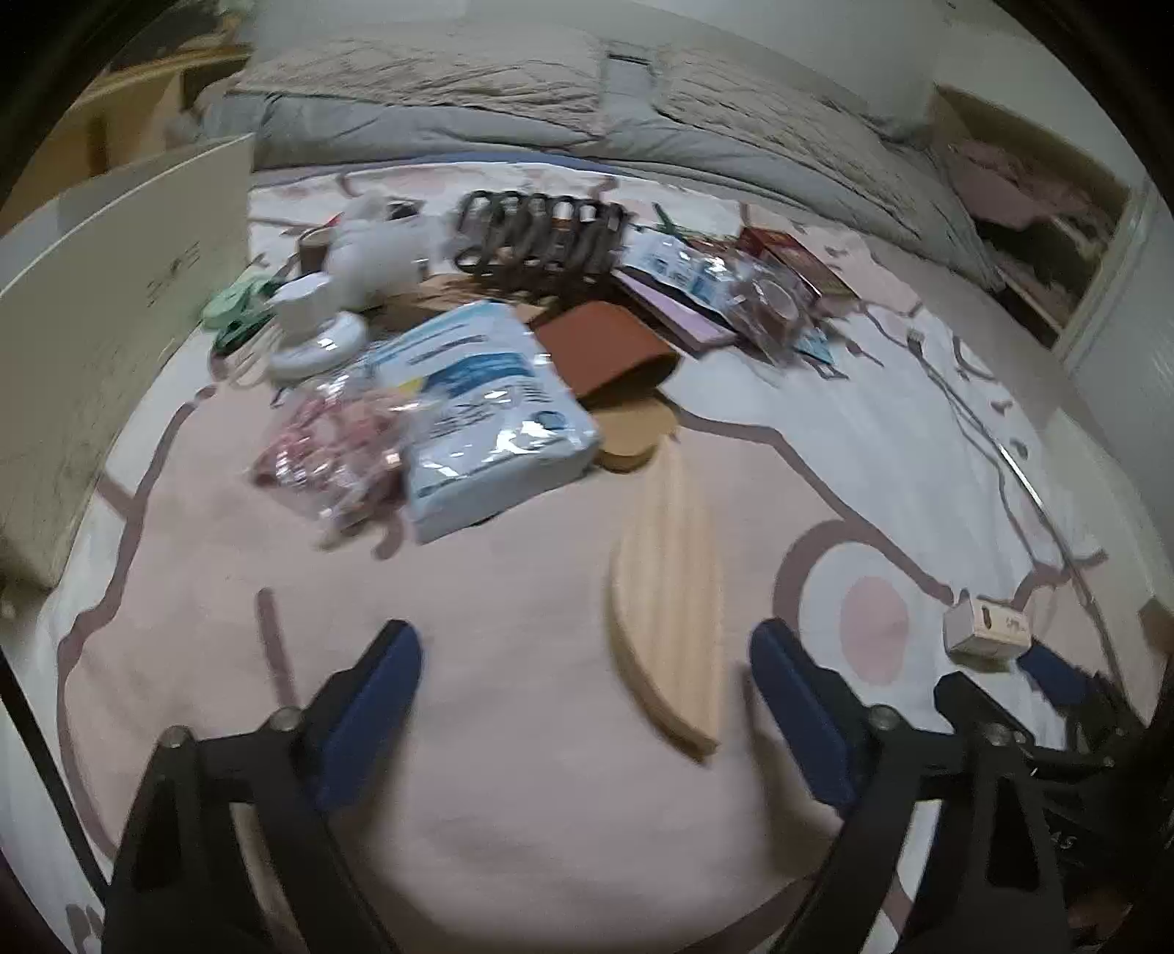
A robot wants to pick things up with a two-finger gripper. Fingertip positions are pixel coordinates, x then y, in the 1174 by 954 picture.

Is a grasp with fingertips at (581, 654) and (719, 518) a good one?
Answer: Yes

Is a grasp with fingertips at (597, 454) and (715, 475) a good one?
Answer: No

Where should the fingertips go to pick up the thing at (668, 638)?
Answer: [[569, 570], [737, 588]]

